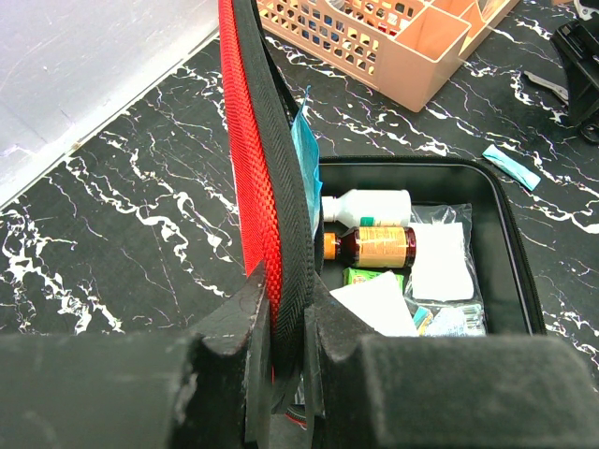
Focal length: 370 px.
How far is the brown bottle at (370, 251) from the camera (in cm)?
37.9
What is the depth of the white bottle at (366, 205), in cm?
42.3
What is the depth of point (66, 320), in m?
0.415
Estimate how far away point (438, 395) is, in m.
0.031
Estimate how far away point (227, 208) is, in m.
0.464
